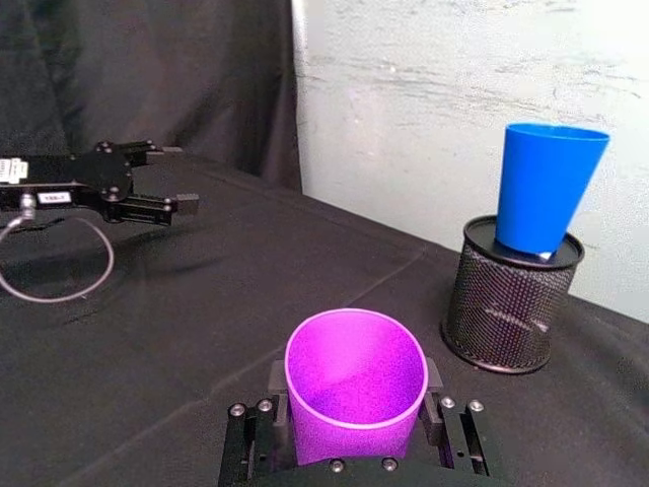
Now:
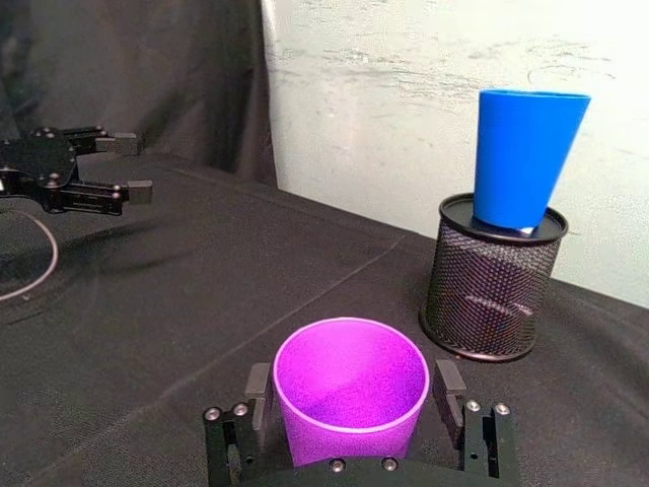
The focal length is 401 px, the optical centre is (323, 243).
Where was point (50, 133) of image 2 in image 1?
[108, 148]
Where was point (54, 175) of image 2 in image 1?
[114, 189]
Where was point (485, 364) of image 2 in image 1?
[501, 376]
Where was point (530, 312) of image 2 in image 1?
[546, 329]
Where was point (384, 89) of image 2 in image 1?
[410, 99]
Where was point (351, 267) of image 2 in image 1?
[376, 277]
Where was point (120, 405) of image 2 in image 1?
[173, 398]
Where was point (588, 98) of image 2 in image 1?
[607, 139]
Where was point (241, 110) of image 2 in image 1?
[270, 114]
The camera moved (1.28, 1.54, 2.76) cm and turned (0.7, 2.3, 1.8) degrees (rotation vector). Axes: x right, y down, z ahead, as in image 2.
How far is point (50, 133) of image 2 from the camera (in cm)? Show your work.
Same point in image 1: (108, 148)
Lens distortion: small
Corrected for the turn = (108, 148) rotated by (-0.7, -2.3, -1.8) degrees = (85, 158)
Shift in x = 85 − 50 = 35 px
Pixels from centre = 85 − 323 = -238 px
Depth = (focal length × move right − pixels from centre × move ahead) / shift = (401 × 1.28 − (-238) × 2.76) / 35 = (513.28 − (-656.88)) / 35 = 1170.16 / 35 = 33.4 cm
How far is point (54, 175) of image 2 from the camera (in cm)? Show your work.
Same point in image 1: (114, 189)
Lens distortion: small
Corrected for the turn = (114, 189) rotated by (-0.7, -2.3, -1.8) degrees = (92, 200)
Shift in x = 92 − 54 = 38 px
Pixels from centre = 92 − 323 = -231 px
Depth = (focal length × move right − pixels from centre × move ahead) / shift = (401 × 1.28 − (-231) × 2.76) / 38 = (513.28 − (-637.56)) / 38 = 1150.84 / 38 = 30.3 cm
